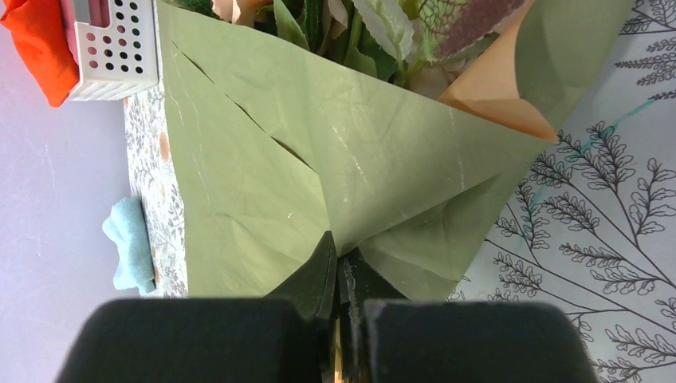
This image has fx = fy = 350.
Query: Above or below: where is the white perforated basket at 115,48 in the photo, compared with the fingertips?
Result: Above
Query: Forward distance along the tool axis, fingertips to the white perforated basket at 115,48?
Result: 30.9 centimeters
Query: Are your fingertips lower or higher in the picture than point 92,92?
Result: Lower
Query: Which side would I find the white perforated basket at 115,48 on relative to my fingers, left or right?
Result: Left
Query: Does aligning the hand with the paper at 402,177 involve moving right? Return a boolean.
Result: True
